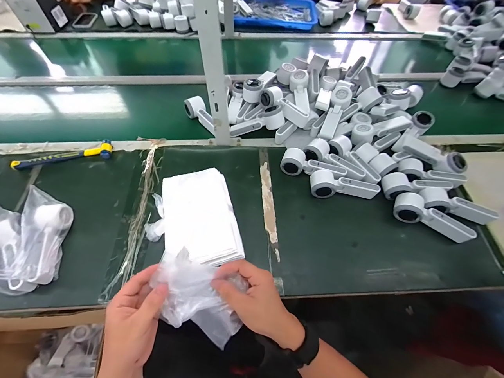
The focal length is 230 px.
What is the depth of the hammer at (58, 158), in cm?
63.0
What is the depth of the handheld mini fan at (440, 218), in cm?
53.2
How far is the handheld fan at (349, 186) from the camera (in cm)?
57.6
